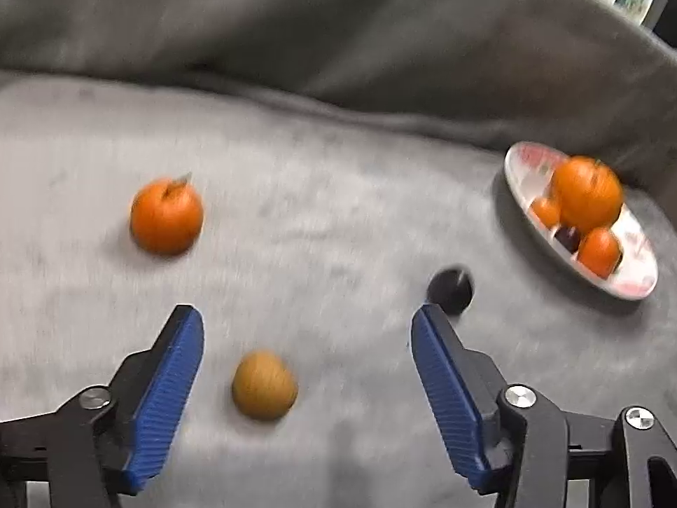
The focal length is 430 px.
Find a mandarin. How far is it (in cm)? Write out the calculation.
Position in the image: (166, 216)
Endpoints: (163, 178), (170, 258)
Apparent size = √((170 − 163)² + (258 − 178)²) = 80 px
Real size ≈ 4.0 cm
Distance = focal length × real size ÷ apparent size = 430 × 4.0 ÷ 80 = 21.5 cm
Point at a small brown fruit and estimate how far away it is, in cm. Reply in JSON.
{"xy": [264, 385], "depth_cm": 15.5}
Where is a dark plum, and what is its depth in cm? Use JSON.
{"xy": [451, 288], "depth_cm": 22.4}
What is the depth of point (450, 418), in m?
0.08
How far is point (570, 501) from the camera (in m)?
0.15
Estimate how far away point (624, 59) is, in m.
0.34
